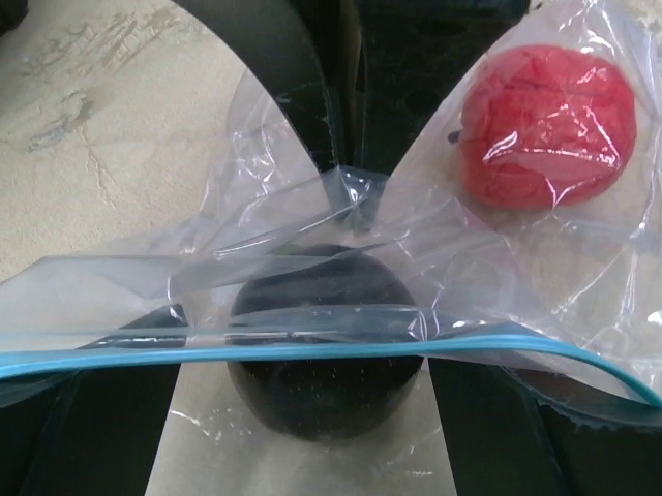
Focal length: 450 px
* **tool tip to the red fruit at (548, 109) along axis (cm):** 6.3
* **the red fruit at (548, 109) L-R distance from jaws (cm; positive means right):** 8.8
